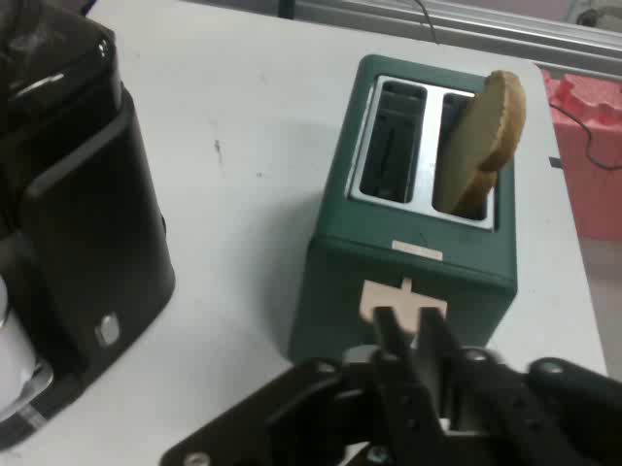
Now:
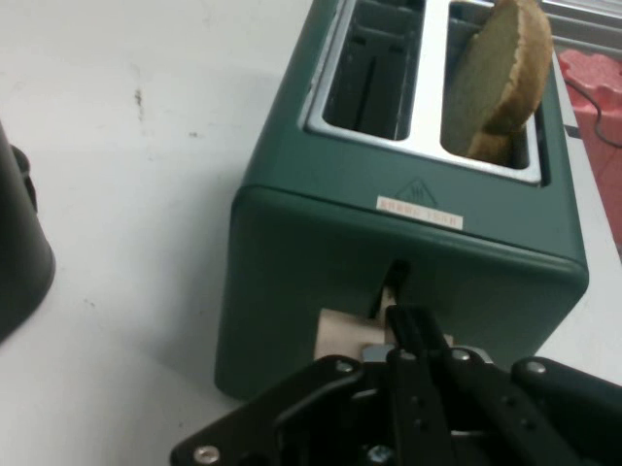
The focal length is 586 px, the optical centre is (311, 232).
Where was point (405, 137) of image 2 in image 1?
[410, 200]
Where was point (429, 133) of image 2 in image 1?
[424, 198]
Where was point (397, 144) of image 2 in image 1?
[405, 205]
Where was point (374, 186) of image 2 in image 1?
[391, 234]
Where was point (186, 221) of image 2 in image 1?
[258, 242]
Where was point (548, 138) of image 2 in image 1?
[502, 197]
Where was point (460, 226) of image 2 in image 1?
[440, 258]
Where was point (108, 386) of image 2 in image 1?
[216, 357]
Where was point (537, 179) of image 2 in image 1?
[491, 226]
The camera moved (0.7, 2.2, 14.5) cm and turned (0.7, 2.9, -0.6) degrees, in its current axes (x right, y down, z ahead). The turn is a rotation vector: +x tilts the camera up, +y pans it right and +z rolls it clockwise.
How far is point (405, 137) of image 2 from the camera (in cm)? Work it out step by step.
In image 1: (410, 200)
Lens distortion: small
Corrected for the turn = (410, 200) rotated by (-0.7, -2.9, 0.6) degrees = (380, 208)
Parallax in y = 208 - 137 = 71 px
Pixels from centre = 208 - 232 = -24 px
Depth = (focal length * move down - pixels from centre * move ahead) / parallax = (586 * 2.2 - (-24) * 14.5) / 71 = (1289.2 - (-348)) / 71 = 1637.2 / 71 = 23.1 cm
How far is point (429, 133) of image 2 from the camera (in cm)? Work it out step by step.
In image 1: (424, 198)
Lens distortion: small
Corrected for the turn = (424, 198) rotated by (-0.7, -2.9, 0.6) degrees = (394, 206)
Parallax in y = 206 - 133 = 73 px
Pixels from centre = 206 - 232 = -26 px
Depth = (focal length * move down - pixels from centre * move ahead) / parallax = (586 * 2.2 - (-26) * 14.5) / 73 = (1289.2 - (-377)) / 73 = 1666.2 / 73 = 22.8 cm
